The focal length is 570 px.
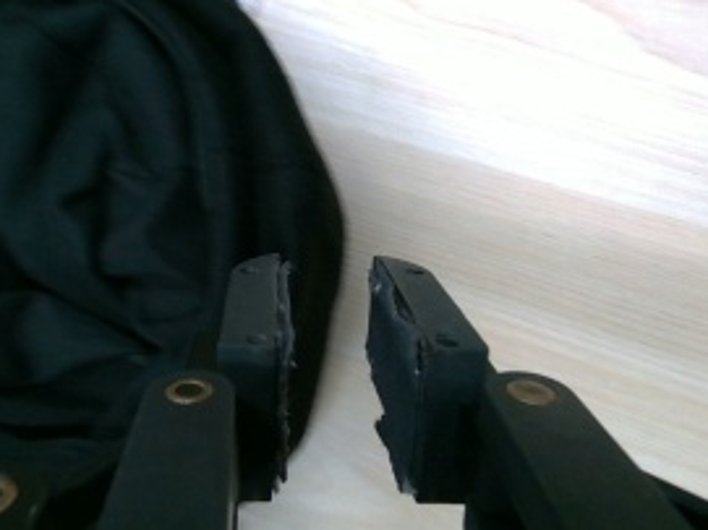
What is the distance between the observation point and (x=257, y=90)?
6.08 inches

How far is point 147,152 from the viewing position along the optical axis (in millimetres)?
172

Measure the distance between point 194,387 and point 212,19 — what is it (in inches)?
5.16

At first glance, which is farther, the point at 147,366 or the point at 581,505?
the point at 147,366

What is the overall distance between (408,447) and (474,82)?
0.17 meters

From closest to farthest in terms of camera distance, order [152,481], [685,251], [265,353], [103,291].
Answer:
[152,481]
[265,353]
[103,291]
[685,251]

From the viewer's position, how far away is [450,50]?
22.0 centimetres

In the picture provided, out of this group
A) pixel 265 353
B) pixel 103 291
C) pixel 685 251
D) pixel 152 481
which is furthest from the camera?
pixel 685 251

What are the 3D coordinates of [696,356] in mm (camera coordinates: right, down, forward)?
(111, 30, 203)

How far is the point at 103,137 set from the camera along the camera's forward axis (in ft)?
0.58

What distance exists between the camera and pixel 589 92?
0.21 meters

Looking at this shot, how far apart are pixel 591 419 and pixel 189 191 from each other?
12.7 centimetres

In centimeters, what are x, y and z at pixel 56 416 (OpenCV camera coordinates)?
(-10.1, 5.1, 18.0)

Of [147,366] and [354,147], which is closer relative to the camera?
[147,366]

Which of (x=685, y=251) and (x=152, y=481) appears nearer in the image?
(x=152, y=481)

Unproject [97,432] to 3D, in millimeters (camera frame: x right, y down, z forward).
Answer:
(-88, 57, 184)

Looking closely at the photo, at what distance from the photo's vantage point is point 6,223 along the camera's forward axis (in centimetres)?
18.7

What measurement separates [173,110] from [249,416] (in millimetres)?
119

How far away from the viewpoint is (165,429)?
6.1cm

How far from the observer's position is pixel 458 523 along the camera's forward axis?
20.7 cm

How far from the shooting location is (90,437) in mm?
184

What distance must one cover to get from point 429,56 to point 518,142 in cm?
4.7

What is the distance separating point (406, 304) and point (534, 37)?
0.17 meters
